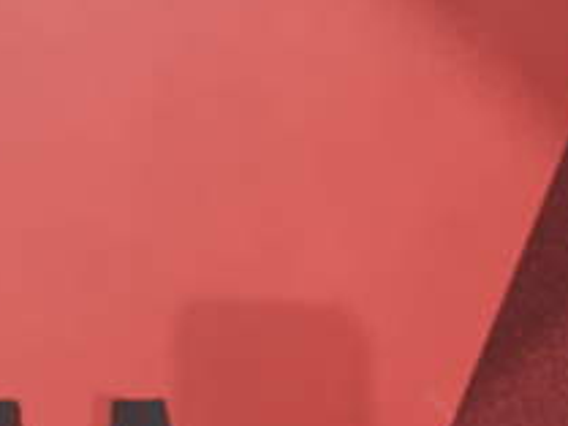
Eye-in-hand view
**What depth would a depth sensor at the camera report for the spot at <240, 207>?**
20.4 cm

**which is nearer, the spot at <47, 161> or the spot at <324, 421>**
the spot at <47, 161>

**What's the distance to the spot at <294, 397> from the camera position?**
20.3 cm

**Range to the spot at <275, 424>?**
19.8 cm

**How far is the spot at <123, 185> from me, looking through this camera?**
18.7 cm

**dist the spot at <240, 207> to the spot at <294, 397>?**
4.9 cm

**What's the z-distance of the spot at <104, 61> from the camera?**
19.0 cm

